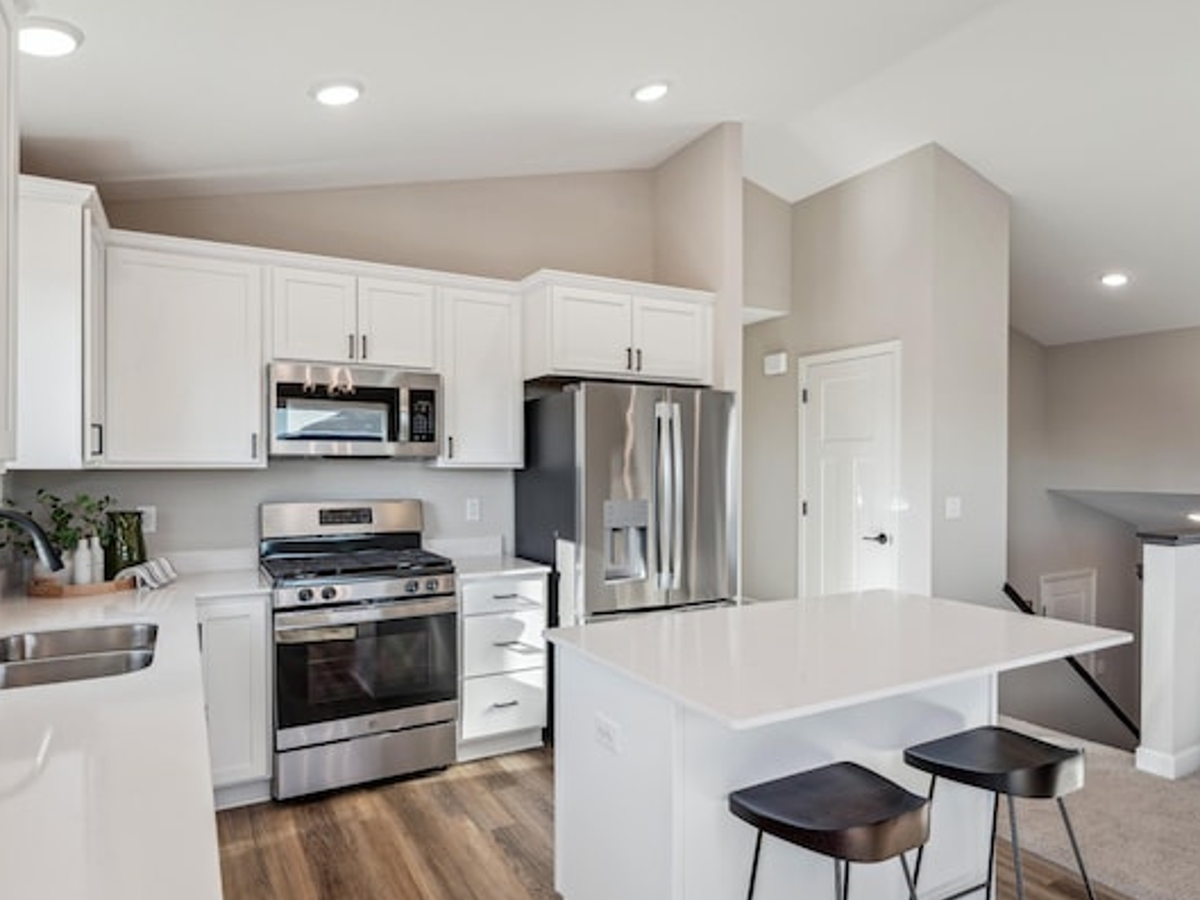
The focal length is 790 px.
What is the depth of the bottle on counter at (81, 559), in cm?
283.6
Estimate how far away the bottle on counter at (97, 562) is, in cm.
288.9
